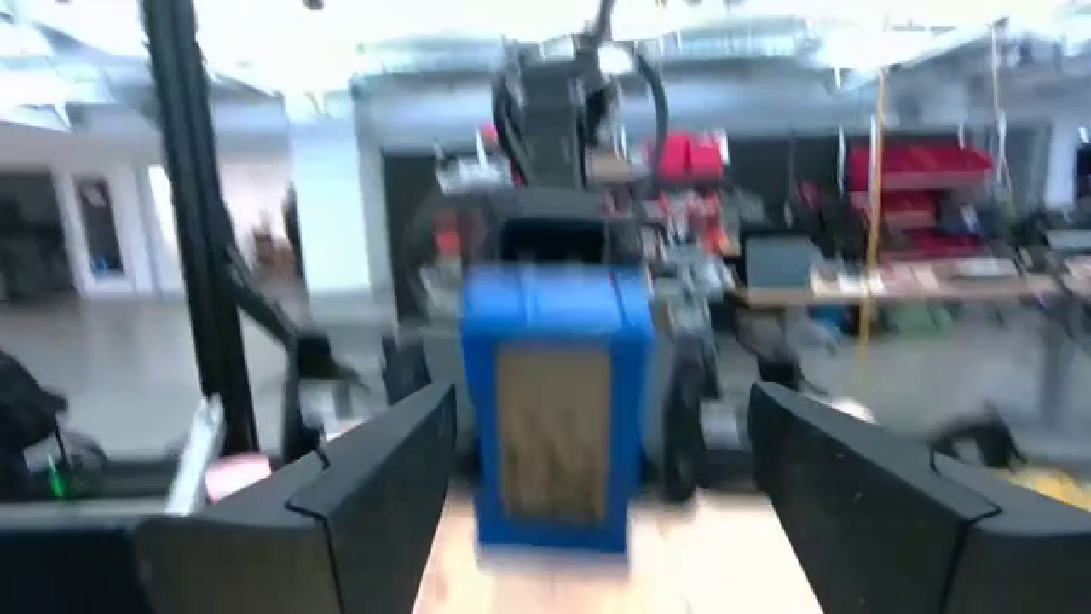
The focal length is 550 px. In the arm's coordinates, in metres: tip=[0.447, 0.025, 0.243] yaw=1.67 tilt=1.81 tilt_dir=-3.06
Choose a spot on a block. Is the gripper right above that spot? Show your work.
Block: at (554, 410)
Going straight down, the gripper lands at: (601, 422)
Offset right in the picture ~ -0.009 m
Offset up in the picture ~ -0.003 m
Picture right, in the arm's axes = (cos(yaw), sin(yaw)) = (cos(1.67), sin(1.67)) = (-0.099, 0.995)
Picture up, in the arm's axes = (-sin(yaw), cos(yaw)) = (-0.995, -0.099)
Move = offset right * picture right + offset up * picture up = -0.009 * (-0.099, 0.995) + (-0.003) * (-0.995, -0.099) = (0.004, -0.009) m
Goal = tip + move = (0.447, 0.025) + (0.004, -0.009) = (0.451, 0.016) m
Distance to move = sqrt(0.004**2 + (-0.009)**2) = 0.010 m
Lined up (within 0.02 m)? 0.010 < 0.02, so yes
